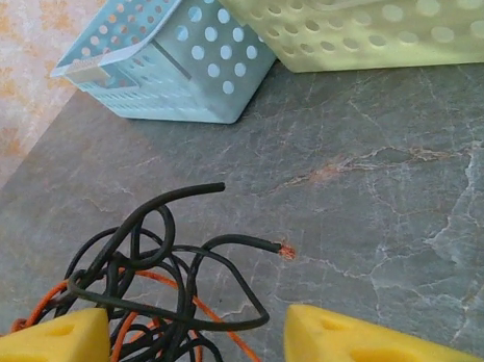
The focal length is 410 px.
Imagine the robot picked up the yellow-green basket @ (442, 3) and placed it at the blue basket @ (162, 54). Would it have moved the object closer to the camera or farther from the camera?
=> Farther.
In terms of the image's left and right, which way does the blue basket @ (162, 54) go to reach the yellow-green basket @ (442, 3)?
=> Right.
